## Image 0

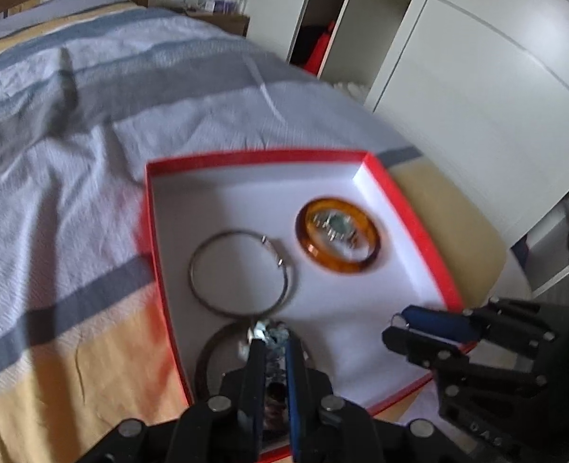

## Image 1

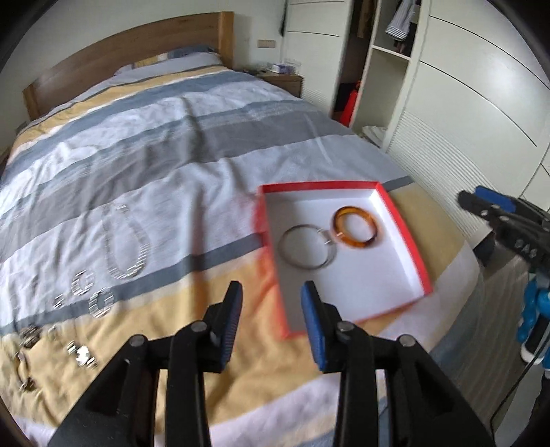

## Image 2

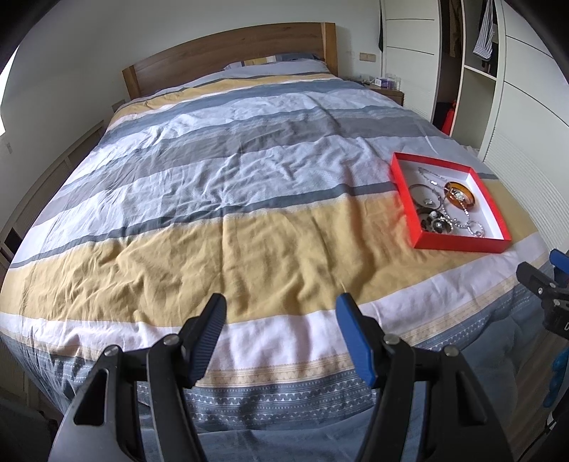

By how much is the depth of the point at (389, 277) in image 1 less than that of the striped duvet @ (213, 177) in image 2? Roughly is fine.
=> 0.16 m
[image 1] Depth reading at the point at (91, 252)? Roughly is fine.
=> about 0.25 m
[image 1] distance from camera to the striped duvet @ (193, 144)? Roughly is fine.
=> about 0.40 m
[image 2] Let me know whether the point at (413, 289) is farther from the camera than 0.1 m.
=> yep
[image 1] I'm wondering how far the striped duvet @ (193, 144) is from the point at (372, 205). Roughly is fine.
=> about 0.38 m
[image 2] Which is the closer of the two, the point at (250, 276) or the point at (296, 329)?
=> the point at (296, 329)
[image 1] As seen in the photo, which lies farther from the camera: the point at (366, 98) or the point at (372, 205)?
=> the point at (366, 98)
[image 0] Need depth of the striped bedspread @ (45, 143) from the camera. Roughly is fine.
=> about 0.22 m
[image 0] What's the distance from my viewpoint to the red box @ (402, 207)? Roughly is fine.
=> about 0.24 m
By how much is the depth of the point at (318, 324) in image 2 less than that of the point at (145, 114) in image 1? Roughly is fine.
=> 0.33 m
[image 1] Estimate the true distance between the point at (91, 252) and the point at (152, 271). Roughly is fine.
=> about 0.13 m
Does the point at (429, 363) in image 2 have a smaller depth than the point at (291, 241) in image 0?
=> yep
